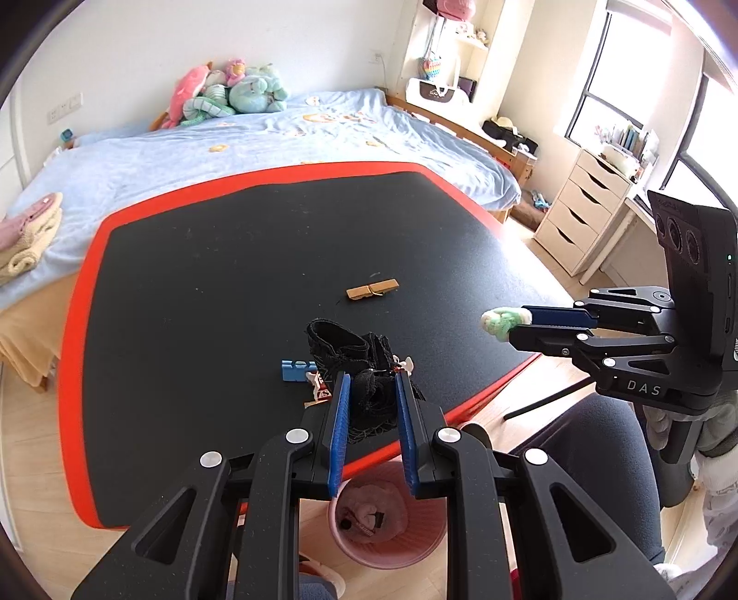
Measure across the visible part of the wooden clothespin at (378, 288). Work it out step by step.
Real size ≈ 6.0 cm
Opposite edges: (348, 296), (398, 284)
Apparent size = sqrt((398 - 348)^2 + (296 - 284)^2) = 51 px
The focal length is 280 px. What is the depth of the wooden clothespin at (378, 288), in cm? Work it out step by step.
Distance from the camera = focal length * real size / apparent size = 280 * 6.0 / 51 = 32.9 cm
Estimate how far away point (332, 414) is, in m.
0.089
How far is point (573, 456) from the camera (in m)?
0.252
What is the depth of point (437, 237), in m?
0.421
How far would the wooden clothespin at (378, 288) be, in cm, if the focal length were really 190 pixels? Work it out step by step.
Distance from the camera = focal length * real size / apparent size = 190 * 6.0 / 51 = 22.4 cm
